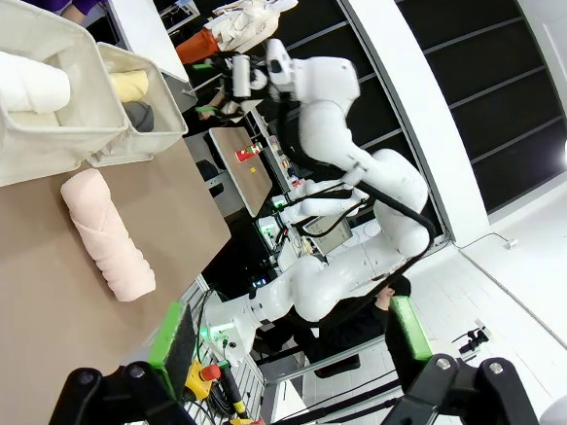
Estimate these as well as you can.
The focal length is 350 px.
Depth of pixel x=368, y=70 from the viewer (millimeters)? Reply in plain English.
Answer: 4035 millimetres from the camera.
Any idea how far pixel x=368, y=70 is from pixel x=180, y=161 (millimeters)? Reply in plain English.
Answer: That's roughly 3667 millimetres.
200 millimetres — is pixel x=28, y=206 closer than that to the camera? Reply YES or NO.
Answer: NO
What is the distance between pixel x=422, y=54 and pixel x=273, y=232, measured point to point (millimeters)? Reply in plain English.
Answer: Around 3074 millimetres.
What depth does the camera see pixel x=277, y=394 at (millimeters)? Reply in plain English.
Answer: 1145 millimetres, roughly.
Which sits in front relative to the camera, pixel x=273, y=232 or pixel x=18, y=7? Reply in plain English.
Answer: Closer: pixel x=18, y=7
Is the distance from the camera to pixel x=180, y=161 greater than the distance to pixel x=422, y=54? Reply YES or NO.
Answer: NO
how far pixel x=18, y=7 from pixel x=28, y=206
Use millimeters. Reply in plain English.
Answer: approx 290 millimetres
